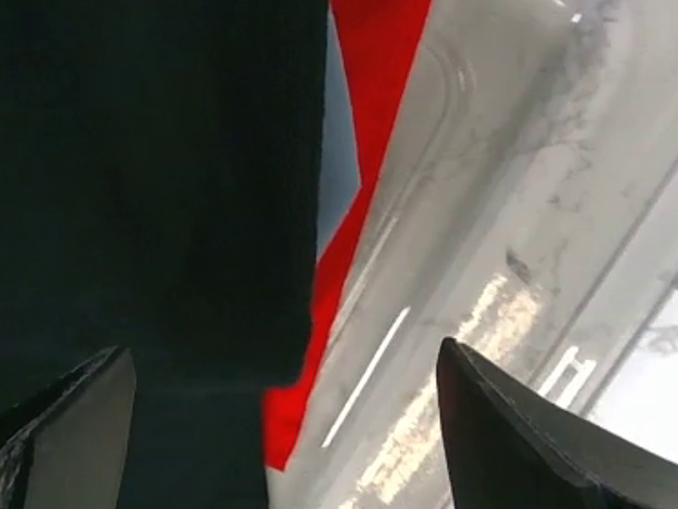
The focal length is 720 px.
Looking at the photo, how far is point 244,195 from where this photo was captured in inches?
6.39

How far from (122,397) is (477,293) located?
0.184 m

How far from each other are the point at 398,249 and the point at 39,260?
15.3cm

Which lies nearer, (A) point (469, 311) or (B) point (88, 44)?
(B) point (88, 44)

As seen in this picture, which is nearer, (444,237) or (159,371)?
(159,371)

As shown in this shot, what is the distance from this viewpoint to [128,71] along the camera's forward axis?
0.490 ft

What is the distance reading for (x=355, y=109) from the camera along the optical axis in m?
0.267

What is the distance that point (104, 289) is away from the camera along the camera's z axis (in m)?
0.177

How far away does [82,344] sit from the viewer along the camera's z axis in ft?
0.613

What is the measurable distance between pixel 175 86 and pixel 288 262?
48 millimetres

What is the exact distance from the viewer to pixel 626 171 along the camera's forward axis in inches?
11.02

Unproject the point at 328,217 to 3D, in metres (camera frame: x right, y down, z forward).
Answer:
(-0.003, -0.010, 0.187)

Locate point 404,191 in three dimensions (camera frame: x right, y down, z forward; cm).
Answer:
(2.5, -2.4, 28.4)

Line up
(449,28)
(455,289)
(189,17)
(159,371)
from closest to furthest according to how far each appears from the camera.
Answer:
(189,17), (159,371), (449,28), (455,289)

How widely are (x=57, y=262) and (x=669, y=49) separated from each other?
22.8cm

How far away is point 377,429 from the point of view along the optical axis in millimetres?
306

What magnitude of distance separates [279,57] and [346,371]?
183mm

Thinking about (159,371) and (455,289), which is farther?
(455,289)

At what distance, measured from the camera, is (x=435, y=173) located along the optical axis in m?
0.282

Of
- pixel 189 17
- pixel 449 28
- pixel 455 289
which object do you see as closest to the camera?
pixel 189 17

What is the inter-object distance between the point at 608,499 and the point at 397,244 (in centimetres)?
21.6

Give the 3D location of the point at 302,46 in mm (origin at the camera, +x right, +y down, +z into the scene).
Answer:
(-7, -40, 138)

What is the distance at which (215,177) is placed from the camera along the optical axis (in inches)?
6.35
